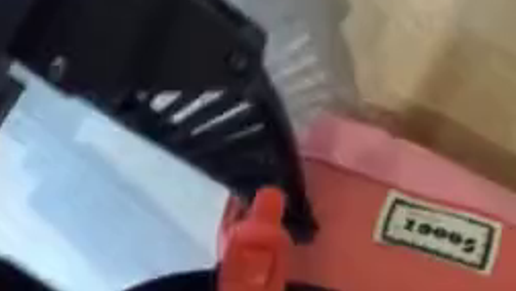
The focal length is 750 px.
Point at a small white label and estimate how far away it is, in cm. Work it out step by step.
Position in the image: (457, 236)
Edges: (381, 215), (497, 249)
Span in pixels = √((497 − 381)² + (249 − 215)²) = 121 px
Physical span ≈ 3.7 cm
Depth = focal length × physical span ÷ span in pixels = 750 × 3.7 ÷ 121 = 22.9 cm
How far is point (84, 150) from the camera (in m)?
0.315
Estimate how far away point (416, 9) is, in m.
0.259
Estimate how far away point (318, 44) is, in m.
0.272
